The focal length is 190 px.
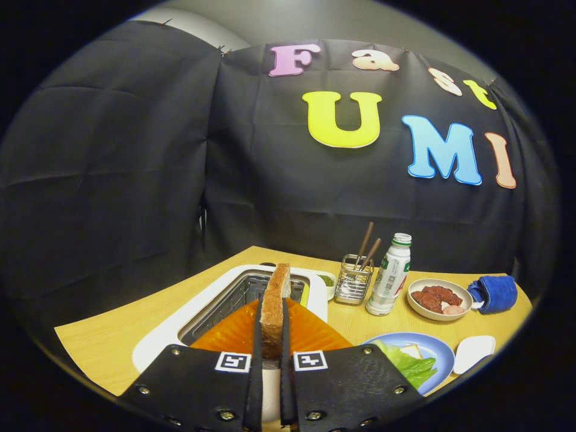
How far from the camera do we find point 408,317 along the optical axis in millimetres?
315

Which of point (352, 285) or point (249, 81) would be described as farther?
point (249, 81)

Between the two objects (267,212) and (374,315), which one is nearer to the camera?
(374,315)

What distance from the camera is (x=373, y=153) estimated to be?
619 mm

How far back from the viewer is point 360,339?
0.269 metres

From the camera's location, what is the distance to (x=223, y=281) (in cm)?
19.7

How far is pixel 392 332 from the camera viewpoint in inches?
10.91

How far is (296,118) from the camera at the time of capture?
0.681 m

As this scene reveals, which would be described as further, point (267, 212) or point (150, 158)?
point (267, 212)

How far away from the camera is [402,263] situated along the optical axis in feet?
1.022

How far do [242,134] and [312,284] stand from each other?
755 mm

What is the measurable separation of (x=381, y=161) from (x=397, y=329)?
1.980 ft

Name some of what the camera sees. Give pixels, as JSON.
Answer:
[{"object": "wire holder", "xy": [353, 287]}, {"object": "greens", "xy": [410, 365]}, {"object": "blue plate", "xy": [443, 354]}, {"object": "wooden table", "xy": [104, 342]}, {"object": "blue cloth", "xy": [495, 293]}, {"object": "small white dish", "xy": [473, 353]}]

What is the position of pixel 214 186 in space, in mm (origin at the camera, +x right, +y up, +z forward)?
(-322, 149, 803)

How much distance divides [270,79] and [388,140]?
624mm

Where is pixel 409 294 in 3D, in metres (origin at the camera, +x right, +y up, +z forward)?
(0.305, -0.217, 0.364)

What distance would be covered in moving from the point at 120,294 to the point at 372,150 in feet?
3.604

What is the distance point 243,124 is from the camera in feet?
2.403
